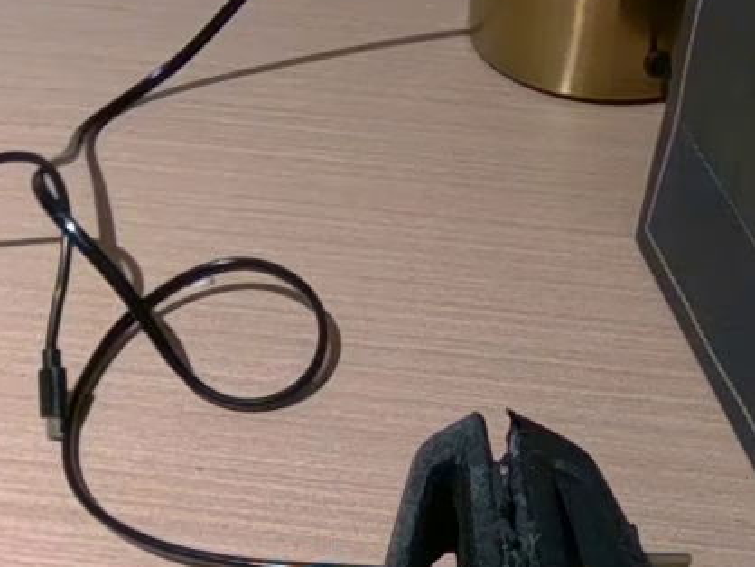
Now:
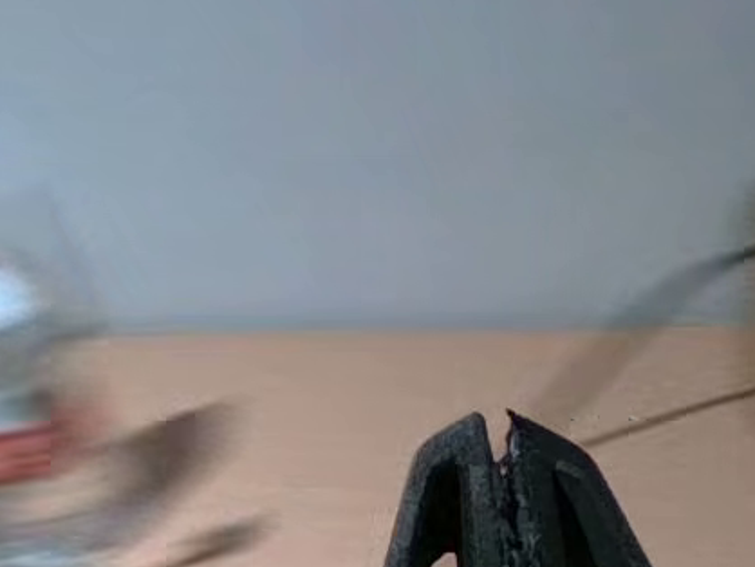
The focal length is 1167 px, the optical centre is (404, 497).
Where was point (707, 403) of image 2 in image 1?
[389, 42]
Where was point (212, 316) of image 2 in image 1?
out of view
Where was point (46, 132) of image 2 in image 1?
out of view
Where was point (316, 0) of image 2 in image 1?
out of view
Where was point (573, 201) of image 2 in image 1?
out of view
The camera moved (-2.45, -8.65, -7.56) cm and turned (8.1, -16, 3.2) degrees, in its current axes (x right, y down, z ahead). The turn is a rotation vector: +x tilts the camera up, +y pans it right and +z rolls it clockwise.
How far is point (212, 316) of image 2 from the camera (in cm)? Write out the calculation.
Match in image 1: out of view, so can't triangulate
Estimated depth ≈ 78.0 cm
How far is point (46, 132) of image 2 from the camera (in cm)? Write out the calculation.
Match in image 1: out of view, so can't triangulate
Estimated depth ≈ 71.1 cm
